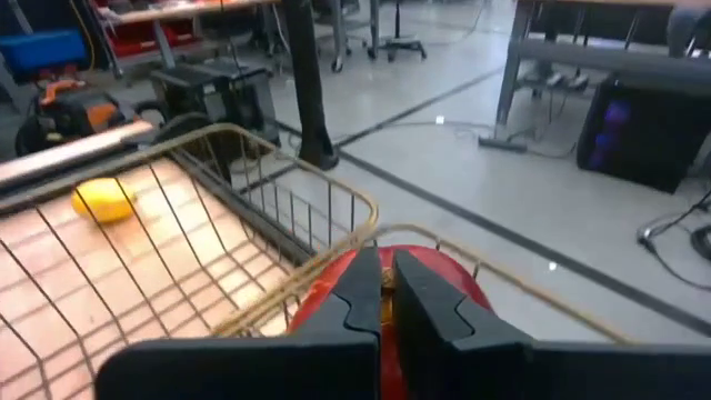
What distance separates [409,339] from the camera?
0.08 meters

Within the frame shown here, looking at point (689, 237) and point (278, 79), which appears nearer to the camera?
point (689, 237)

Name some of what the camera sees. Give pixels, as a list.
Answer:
- apple [447, 267]

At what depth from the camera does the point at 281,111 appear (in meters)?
2.92

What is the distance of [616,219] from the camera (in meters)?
1.64

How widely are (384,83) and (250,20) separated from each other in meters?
1.38

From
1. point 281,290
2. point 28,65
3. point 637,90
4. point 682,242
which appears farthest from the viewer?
point 28,65

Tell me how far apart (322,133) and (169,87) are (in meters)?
0.92

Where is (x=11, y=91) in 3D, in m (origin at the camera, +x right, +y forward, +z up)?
(-2.036, 2.100, 0.646)

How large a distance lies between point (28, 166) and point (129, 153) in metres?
0.16

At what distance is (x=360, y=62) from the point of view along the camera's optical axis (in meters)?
3.94

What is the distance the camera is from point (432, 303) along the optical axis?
0.07 meters

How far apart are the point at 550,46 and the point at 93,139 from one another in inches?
92.75

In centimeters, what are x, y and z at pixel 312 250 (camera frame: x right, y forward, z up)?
(-4.4, 35.3, -4.8)

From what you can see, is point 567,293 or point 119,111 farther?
point 119,111

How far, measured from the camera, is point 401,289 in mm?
87

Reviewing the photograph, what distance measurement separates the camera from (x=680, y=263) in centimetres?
140.2

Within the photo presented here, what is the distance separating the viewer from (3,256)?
40.0cm
